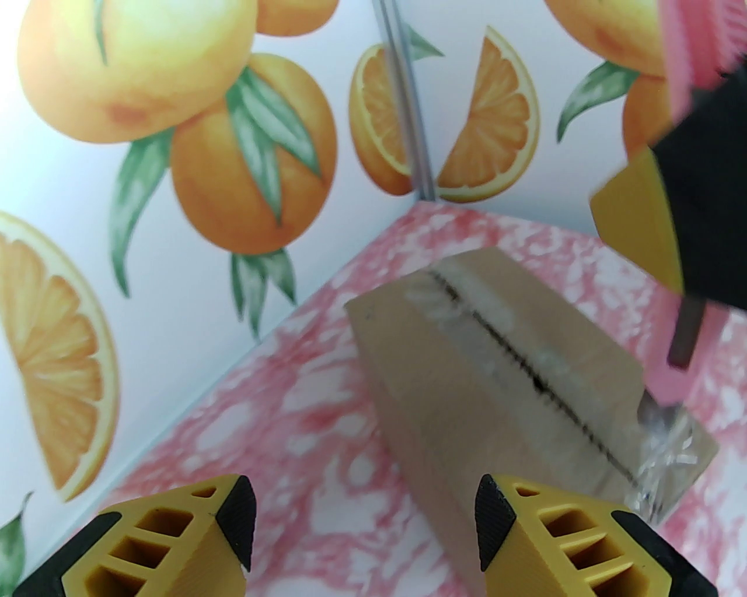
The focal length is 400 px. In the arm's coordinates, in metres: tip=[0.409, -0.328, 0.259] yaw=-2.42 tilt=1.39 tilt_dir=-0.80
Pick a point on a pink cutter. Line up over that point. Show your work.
Pink cutter: pixel (670, 386)
Spot straight below the gripper: below the image
Offset right in the image ~ 0.111 m
Offset up in the image ~ 0.013 m
Image right, in the arm's axes = (cos(yaw), sin(yaw)) = (cos(-2.42), sin(-2.42)) = (-0.751, -0.661)
Image up, in the arm's axes = (-sin(yaw), cos(yaw)) = (0.661, -0.751)
Move = offset right * image right + offset up * image up = 0.111 * (-0.751, -0.661) + 0.013 * (0.661, -0.751) = (-0.075, -0.083) m
New position = tip + move = (0.409, -0.328) + (-0.075, -0.083) = (0.334, -0.411) m
Distance to move = sqrt((-0.075)**2 + (-0.083)**2) = 0.112 m
Lined up to begin with (within 0.02 m)? 0.112 >= 0.02, so no
